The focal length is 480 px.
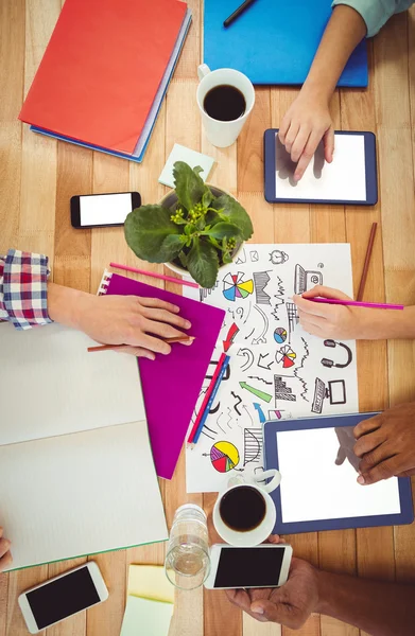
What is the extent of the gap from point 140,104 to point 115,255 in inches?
11.4

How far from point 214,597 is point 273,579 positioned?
0.38 ft

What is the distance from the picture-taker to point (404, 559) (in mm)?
894

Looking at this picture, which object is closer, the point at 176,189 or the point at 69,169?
the point at 176,189

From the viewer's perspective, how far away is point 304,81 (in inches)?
36.3

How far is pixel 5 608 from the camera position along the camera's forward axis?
34.0 inches

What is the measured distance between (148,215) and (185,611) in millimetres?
717

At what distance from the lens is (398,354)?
92 centimetres

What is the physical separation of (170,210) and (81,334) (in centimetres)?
33

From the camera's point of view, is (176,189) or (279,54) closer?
(176,189)

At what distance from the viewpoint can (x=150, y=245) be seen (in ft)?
2.06

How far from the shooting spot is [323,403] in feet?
2.94

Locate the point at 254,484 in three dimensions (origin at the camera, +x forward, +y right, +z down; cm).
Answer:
(81, 8, 28)

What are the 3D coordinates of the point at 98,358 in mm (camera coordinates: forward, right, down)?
(892, -204, 76)

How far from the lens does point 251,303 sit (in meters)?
0.90

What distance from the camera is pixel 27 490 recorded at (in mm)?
866

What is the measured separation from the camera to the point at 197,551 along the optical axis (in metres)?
0.82

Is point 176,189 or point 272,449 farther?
point 272,449

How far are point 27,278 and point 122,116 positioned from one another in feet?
1.16

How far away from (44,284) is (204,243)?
358 millimetres

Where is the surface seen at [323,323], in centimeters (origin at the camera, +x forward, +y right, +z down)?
(86, 21, 1)
